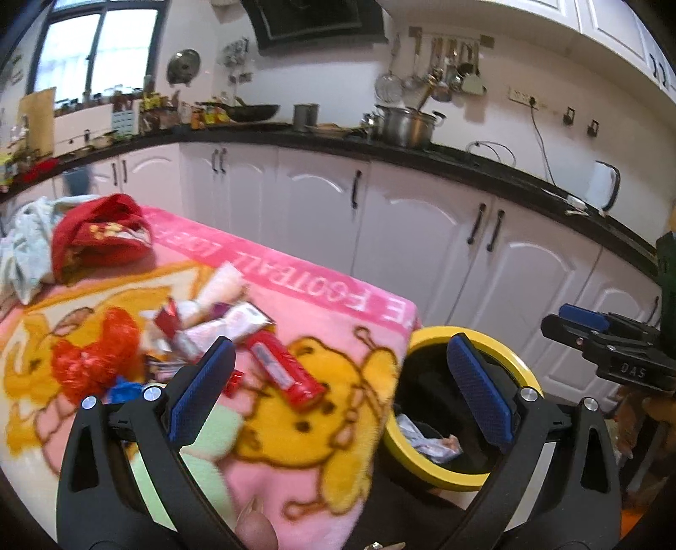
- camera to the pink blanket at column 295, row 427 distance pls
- approximately 19.4 centimeters
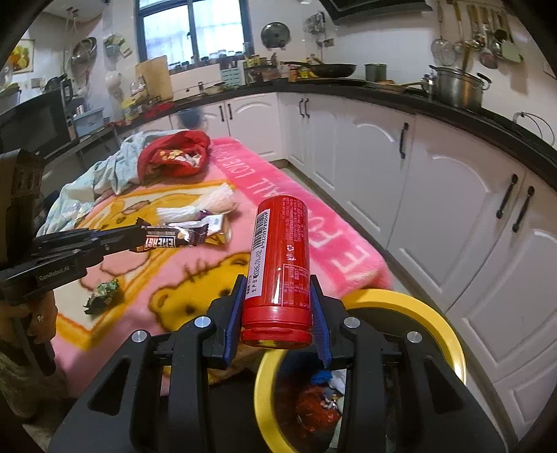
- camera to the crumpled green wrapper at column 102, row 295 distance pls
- approximately 21.4 centimeters
